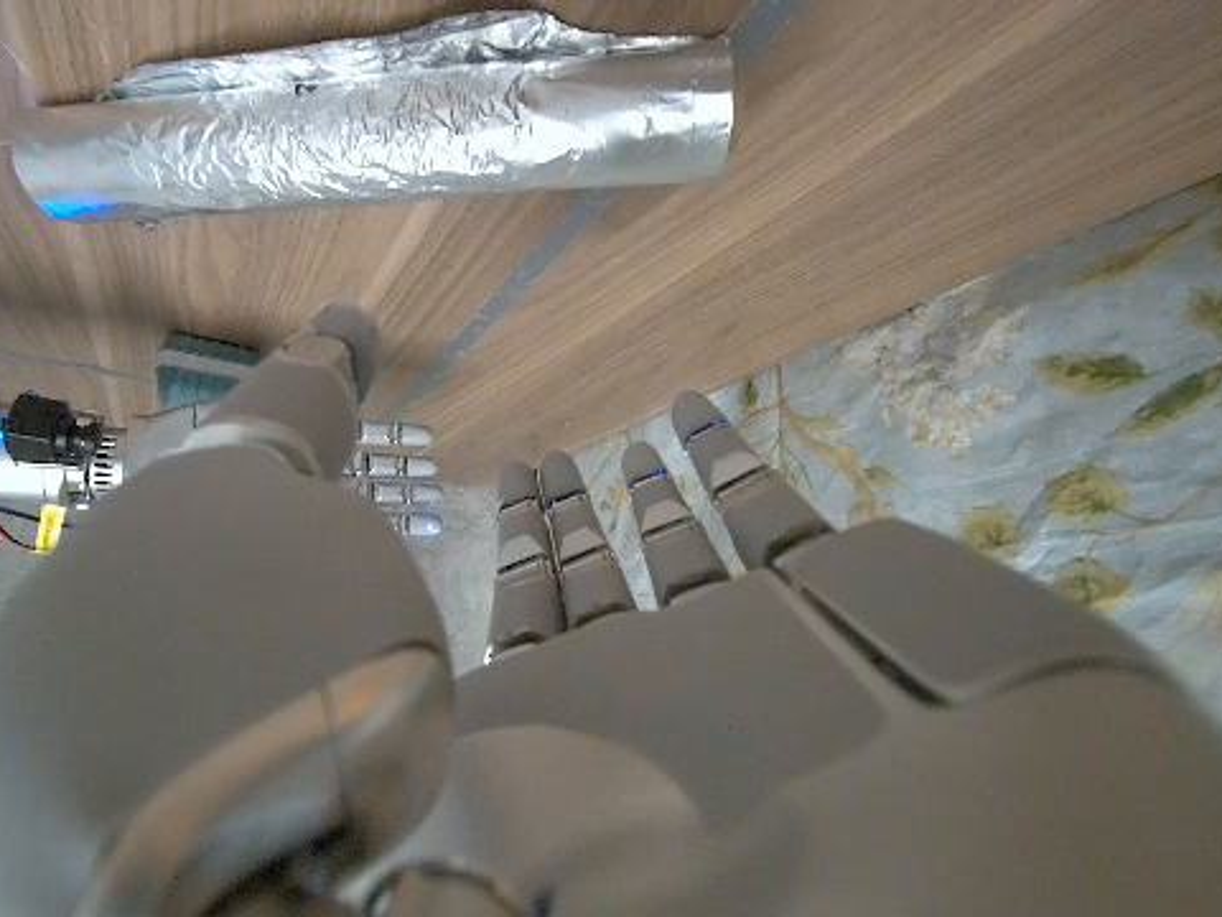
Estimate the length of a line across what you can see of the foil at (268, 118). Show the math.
Physical span ≈ 29.9 cm
Endpoints: (13, 136), (732, 88)
Apparent span = √((732 - 13)² + (136 - 88)²) = 721 px
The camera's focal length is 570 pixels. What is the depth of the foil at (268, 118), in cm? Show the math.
Distance from the camera = focal length × physical span / apparent span = 570 × 29.9 / 721 = 23.6 cm
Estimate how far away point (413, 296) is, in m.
0.402
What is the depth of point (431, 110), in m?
0.224
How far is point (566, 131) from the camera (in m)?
0.219
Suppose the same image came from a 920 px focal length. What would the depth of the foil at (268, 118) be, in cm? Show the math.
Distance from the camera = focal length × physical span / apparent span = 920 × 29.9 / 721 = 38.2 cm
